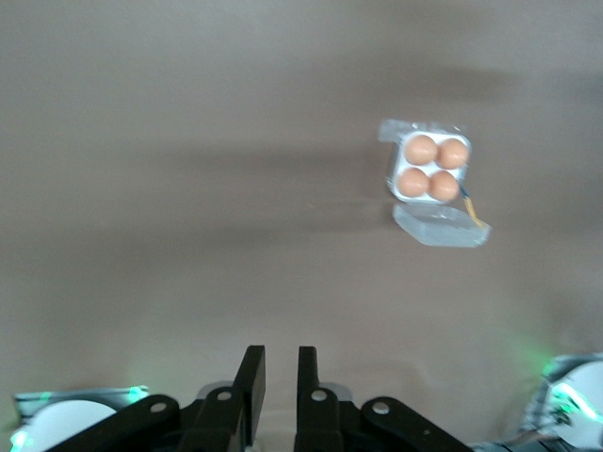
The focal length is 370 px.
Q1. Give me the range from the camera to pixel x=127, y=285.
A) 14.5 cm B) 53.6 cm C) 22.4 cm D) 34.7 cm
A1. B)

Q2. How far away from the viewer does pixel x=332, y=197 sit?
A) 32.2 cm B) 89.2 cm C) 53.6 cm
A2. C)

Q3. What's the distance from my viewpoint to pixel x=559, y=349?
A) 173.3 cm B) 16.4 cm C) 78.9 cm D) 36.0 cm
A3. C)

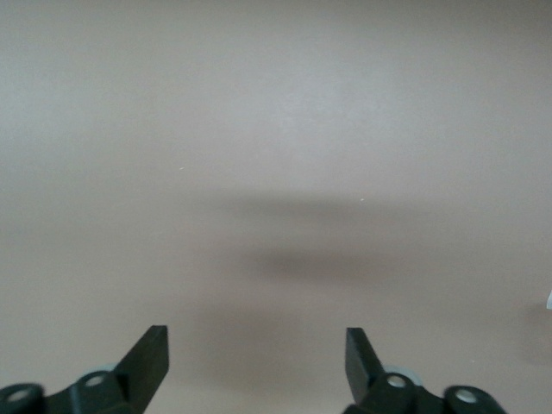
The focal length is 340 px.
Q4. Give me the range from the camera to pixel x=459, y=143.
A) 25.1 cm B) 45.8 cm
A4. B)

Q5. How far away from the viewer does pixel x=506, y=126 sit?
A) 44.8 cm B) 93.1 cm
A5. A)

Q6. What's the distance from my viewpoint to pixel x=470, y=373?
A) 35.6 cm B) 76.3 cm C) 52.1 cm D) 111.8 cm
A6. C)

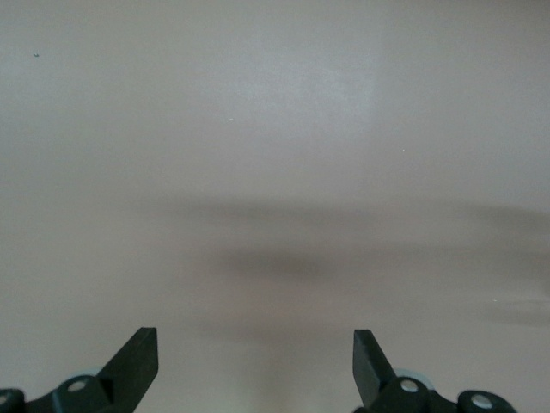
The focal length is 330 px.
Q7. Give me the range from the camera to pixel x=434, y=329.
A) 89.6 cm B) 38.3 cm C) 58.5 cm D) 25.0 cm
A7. C)

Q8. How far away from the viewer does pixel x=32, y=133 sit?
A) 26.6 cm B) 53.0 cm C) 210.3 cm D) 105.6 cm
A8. B)

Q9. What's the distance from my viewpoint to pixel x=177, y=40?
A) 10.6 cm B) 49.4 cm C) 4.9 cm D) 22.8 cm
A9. B)

